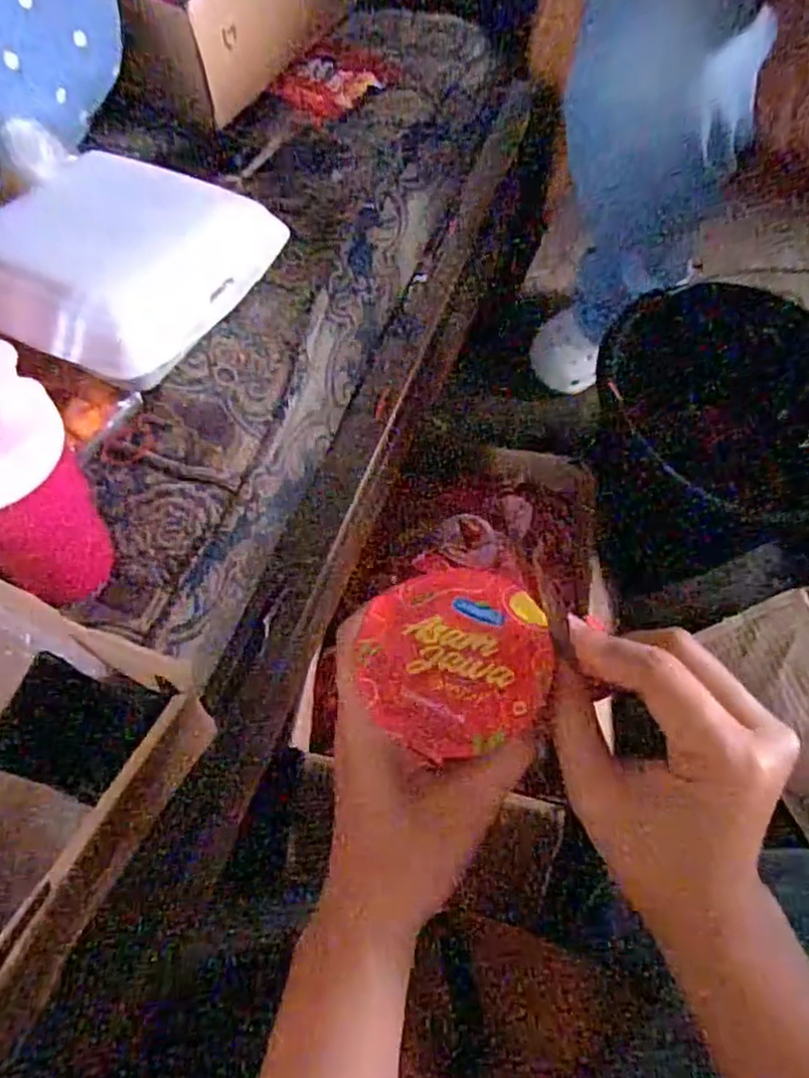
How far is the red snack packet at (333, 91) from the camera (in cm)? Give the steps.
Edges: (292, 109), (375, 53)
Actual size ≈ 9.0 cm
Size in the image = √((375 − 292)² + (109 − 53)²) = 100 px
Focal length ≈ 710 px
Distance from the camera = focal length × actual size / size in the image = 710 × 9.0 / 100 = 63.9 cm
